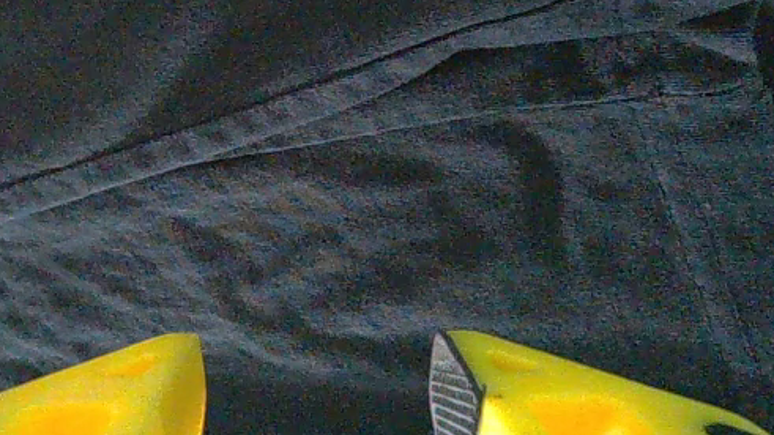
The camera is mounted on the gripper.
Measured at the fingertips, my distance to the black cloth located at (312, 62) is 7.6 centimetres.
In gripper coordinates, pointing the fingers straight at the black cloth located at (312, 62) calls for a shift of 0.1 centimetres to the left and 2.2 centimetres up.
